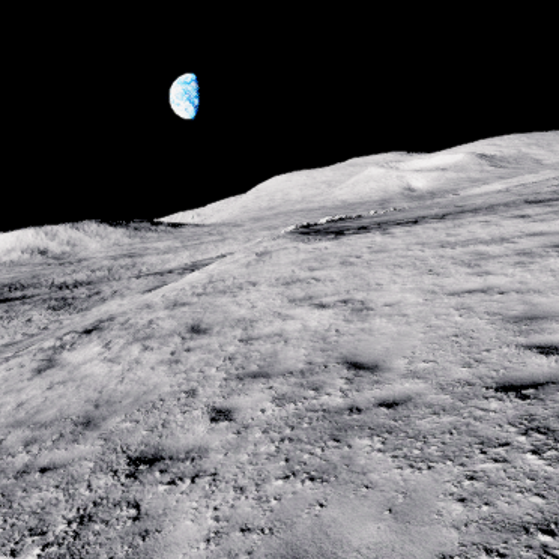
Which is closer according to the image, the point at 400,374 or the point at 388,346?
the point at 400,374

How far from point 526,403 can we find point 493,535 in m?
1.84

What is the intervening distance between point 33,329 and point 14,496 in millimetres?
46321

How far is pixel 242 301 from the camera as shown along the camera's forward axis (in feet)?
43.7

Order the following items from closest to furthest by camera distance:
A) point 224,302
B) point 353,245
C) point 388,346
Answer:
point 388,346, point 224,302, point 353,245

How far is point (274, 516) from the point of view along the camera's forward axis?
12.3 feet

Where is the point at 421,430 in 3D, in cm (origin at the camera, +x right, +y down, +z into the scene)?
(133, 141, 434)

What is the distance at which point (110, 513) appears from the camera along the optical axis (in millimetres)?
4766

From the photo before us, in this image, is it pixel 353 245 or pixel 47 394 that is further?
pixel 353 245

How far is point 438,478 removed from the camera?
11.5 feet

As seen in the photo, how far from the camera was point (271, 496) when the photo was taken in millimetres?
4049

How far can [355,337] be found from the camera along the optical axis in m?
7.86

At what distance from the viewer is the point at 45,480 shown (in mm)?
5979

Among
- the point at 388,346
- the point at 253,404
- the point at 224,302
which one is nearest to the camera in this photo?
the point at 253,404

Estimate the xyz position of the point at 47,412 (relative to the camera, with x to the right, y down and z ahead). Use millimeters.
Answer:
(-3710, 2182, 8731)

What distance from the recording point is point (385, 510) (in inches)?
131

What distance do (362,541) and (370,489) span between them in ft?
1.93

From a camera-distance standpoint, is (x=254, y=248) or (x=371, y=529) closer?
(x=371, y=529)

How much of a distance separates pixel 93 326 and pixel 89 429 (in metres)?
11.8

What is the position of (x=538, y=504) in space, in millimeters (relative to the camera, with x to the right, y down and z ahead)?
(1648, 1432, 2856)

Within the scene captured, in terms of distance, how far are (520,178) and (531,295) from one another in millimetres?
29558

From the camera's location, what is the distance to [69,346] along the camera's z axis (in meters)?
15.7

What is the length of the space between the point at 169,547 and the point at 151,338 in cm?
865
